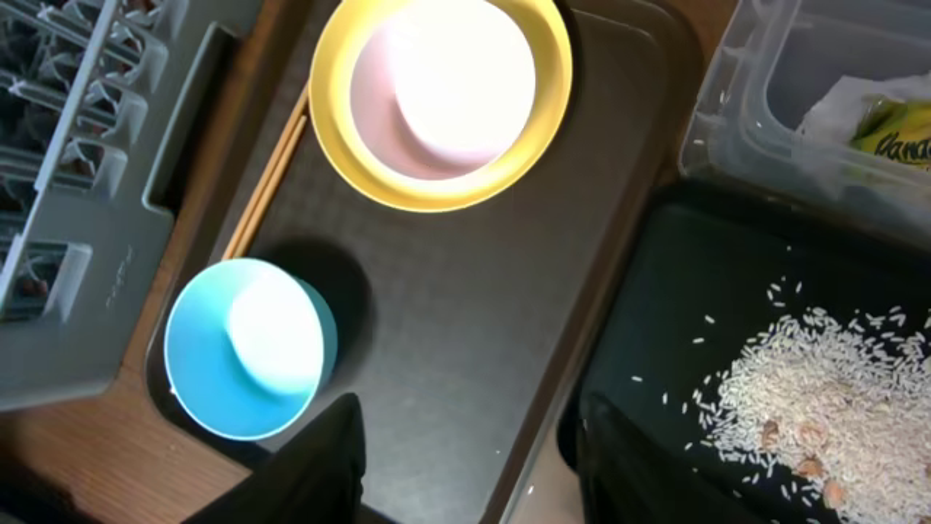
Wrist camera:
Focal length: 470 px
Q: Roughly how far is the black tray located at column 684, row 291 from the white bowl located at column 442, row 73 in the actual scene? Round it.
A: Best guess: 22 centimeters.
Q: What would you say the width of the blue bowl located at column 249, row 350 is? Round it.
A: That'd be about 12 centimeters.
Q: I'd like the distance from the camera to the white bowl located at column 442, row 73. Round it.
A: Roughly 33 centimeters from the viewpoint.
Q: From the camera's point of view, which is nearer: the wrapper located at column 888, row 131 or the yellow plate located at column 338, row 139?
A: The closer one is the wrapper.
